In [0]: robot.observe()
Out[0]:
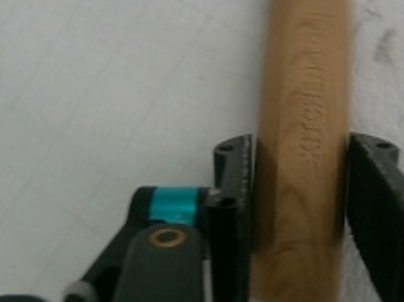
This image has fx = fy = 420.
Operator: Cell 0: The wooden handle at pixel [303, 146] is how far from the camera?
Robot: Around 9.0 centimeters.
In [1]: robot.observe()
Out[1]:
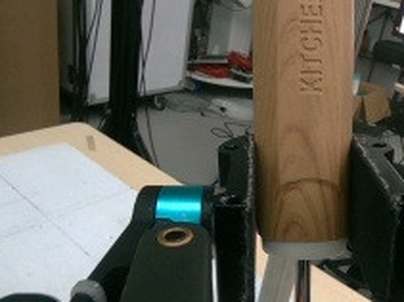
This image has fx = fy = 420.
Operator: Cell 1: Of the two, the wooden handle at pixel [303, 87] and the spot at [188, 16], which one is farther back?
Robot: The spot at [188, 16].
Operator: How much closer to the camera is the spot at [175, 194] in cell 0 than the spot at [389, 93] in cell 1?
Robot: 277.5 centimeters.
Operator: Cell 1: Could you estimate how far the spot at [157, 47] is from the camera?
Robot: Around 264.8 centimeters.
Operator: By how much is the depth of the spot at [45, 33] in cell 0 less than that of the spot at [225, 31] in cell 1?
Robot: 296.3 centimeters.
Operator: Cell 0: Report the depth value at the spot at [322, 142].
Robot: Around 9.0 centimeters.
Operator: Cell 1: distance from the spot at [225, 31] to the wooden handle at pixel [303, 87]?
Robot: Around 313.2 centimeters.
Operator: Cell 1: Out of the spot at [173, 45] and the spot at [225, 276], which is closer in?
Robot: The spot at [225, 276].
